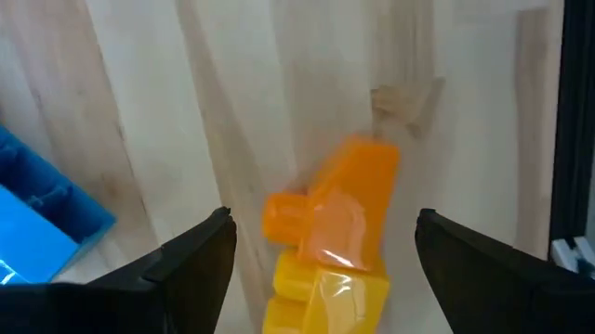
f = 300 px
**Question:** A bar sliding in from the right side of the image would reach which one last, the orange block @ <327, 221> or the blue block @ <69, 224>?
**Answer:** the blue block

**Question:** Scanning the picture right to left like Arabic text, which would you reach first, the blue block @ <69, 224> or the orange block @ <327, 221>?
**Answer:** the orange block

